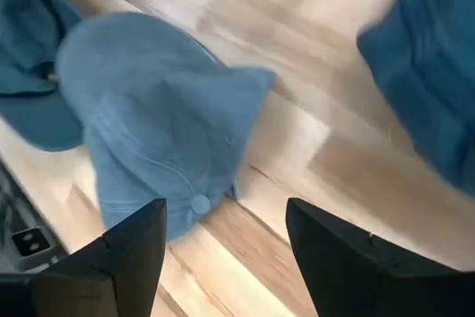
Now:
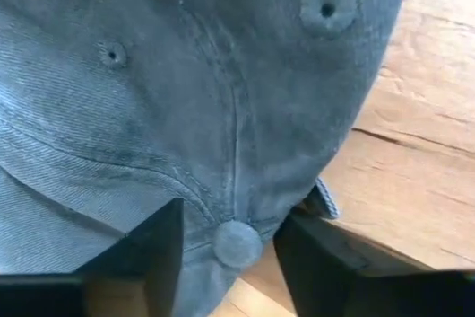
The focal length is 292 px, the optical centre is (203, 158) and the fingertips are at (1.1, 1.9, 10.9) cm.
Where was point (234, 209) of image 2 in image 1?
[202, 189]
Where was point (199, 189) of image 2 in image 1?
[189, 179]
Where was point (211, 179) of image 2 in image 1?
[195, 176]
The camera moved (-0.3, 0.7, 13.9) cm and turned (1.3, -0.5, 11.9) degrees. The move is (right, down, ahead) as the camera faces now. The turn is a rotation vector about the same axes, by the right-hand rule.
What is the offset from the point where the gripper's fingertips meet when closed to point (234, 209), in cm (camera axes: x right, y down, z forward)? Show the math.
In image 1: (202, 189)
Lens distortion: small
Without the rotation = (202, 189) rotated by (-1.3, 0.5, -11.9) degrees = (212, 195)
Shift in x = 212 − 234 = -22 px
Pixels from centre = 212 − 203 = 9 px
Depth = (focal length × move right − pixels from centre × move ahead) / shift = (292 × (-0.3) − 9 × 13.9) / (-22) = (-87.6 − 125.1) / (-22) = -212.7 / (-22) = 9.7 cm
Right of the camera = (x − centre x) × depth / focal length = (234 − 203) × 9.7 / 292 = 1.0 cm
Down from the camera = (y − centre y) × depth / focal length = (209 − 158) × 9.7 / 292 = 1.7 cm
From the fingertips = (right, down, depth) − fingertips = (1.0, 1.7, 9.7) − (1.1, 1.9, 10.9) = (-0.1, -0.2, -1.2) cm
Between the fingers? yes
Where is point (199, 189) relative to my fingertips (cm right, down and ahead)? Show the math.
In image 1: (189, 179)
Lens distortion: small
Without the rotation = (189, 179) rotated by (-1.3, 0.5, -11.9) degrees = (197, 188)
Shift in x = 197 − 199 = -2 px, too small to triangulate
Depth by eye ≈ 9.7 cm
Right of the camera = (x − centre x) × depth / focal length = (199 − 203) × 9.7 / 292 = -0.1 cm
Down from the camera = (y − centre y) × depth / focal length = (189 − 158) × 9.7 / 292 = 1.0 cm
From the fingertips = (right, down, depth) − fingertips = (-0.1, 1.0, 9.7) − (1.1, 1.9, 10.9) = (-1.2, -0.9, -1.2) cm
Between the fingers? maybe
